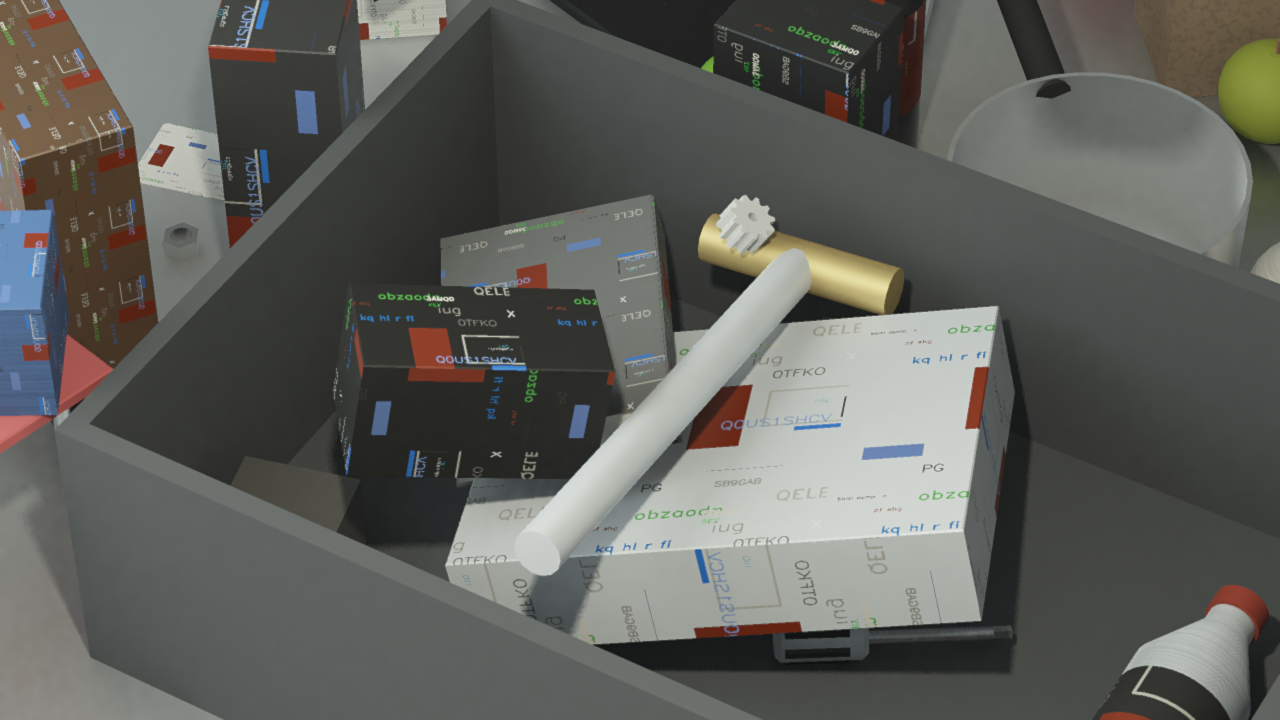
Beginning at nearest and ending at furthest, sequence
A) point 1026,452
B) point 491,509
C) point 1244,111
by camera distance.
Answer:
point 491,509
point 1026,452
point 1244,111

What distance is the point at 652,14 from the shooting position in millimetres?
2401

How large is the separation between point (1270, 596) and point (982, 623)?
15.5 centimetres

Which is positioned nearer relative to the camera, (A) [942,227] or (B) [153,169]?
(A) [942,227]

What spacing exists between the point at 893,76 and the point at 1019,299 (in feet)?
0.578

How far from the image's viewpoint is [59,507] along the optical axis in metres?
2.118

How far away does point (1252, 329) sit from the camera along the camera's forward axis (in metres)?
2.005

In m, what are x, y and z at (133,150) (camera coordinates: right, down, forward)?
(-0.265, -0.110, 2.037)

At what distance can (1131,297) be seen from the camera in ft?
6.680

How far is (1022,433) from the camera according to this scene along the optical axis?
7.042ft

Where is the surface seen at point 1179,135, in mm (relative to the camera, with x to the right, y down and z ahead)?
(310, -129, 2230)

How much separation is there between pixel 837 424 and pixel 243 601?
318mm

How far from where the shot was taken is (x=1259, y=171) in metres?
2.309

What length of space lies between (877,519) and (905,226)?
22.9 centimetres

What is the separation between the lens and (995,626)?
2.028 meters

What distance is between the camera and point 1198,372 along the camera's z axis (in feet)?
6.709

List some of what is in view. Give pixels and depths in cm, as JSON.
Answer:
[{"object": "screwdriver", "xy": [861, 639], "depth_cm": 201.5}]

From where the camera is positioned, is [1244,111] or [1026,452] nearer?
[1026,452]
